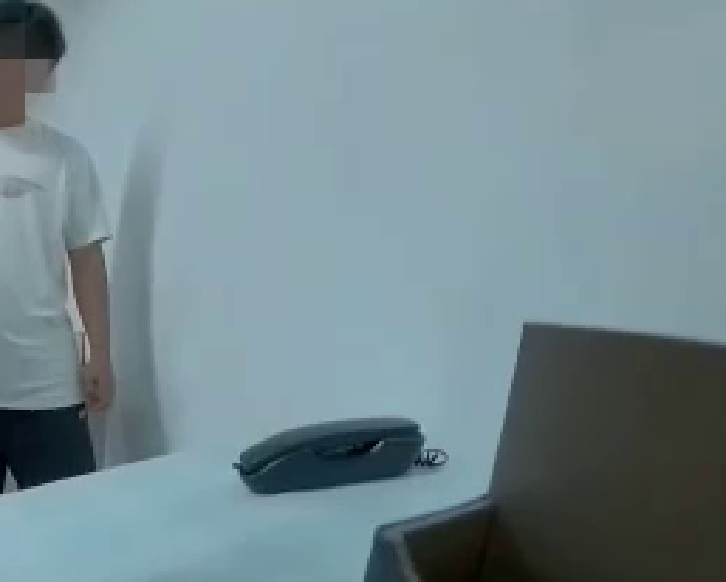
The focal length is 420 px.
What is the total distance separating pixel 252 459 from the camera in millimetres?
351

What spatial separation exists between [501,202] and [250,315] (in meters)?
0.48

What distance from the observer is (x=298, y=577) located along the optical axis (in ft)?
0.73

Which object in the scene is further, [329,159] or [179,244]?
[179,244]

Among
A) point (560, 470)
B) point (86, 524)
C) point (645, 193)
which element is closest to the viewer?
point (560, 470)

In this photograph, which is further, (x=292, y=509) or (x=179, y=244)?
(x=179, y=244)

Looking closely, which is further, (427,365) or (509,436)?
(427,365)

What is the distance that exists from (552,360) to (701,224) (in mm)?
375

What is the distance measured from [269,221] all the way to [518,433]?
686 millimetres

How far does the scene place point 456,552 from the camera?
11.7 centimetres

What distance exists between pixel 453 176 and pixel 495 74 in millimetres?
135

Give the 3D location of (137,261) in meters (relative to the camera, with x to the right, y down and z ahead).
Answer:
(-0.617, -0.108, 1.123)

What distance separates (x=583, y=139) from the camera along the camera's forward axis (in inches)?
17.76

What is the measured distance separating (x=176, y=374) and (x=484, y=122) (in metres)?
0.84

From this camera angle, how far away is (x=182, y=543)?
251 mm

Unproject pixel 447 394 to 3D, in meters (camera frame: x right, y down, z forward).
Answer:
(0.108, 0.126, 0.521)

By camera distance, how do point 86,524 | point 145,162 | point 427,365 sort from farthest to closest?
point 145,162
point 427,365
point 86,524

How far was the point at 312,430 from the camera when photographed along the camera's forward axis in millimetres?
383

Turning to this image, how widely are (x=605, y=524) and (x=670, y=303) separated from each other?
0.37 meters

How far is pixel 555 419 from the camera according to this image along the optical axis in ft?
0.39

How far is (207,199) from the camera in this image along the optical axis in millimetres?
892

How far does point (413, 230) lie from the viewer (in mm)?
576

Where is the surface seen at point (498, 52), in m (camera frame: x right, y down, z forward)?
(0.163, -0.298, 0.518)
